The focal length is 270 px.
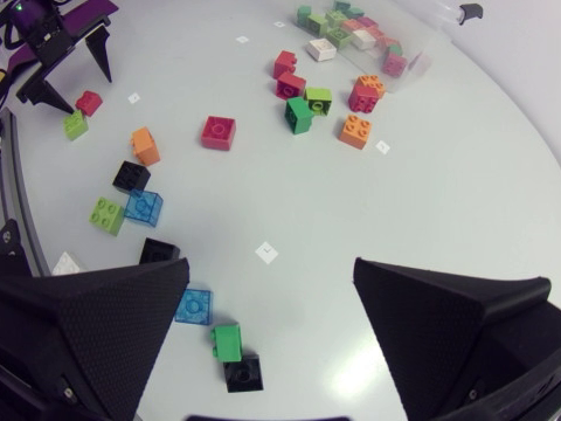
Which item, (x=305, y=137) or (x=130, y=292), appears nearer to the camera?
(x=130, y=292)

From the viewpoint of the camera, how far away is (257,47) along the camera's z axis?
363 mm

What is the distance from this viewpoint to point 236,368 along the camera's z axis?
20.1 centimetres

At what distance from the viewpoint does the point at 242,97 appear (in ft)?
1.06

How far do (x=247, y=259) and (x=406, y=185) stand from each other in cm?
20.5

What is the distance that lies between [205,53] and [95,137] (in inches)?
8.26

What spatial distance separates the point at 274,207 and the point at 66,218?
257 millimetres

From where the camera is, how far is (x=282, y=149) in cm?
29.9

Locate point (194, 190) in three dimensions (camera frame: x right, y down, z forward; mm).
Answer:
(-92, -21, 274)

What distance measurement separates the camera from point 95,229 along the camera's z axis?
0.814 feet

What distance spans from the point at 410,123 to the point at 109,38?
0.58m

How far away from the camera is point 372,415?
0.676 feet

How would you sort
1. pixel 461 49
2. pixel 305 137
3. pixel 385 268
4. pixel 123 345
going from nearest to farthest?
pixel 123 345 → pixel 385 268 → pixel 305 137 → pixel 461 49

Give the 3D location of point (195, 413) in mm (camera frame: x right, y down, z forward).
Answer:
(-81, 202, 196)

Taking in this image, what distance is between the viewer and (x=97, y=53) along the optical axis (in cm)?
25.1

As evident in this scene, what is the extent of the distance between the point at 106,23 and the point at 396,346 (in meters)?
0.43

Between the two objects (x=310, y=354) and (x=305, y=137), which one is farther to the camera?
(x=305, y=137)

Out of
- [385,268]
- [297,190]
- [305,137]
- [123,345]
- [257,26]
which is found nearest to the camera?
[123,345]

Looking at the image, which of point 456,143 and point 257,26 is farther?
point 257,26

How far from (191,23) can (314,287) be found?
1.574ft

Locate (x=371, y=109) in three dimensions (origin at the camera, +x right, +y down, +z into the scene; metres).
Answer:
(0.121, -0.133, 0.320)

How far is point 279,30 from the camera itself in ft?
1.26

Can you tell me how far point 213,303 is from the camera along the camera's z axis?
23.7cm
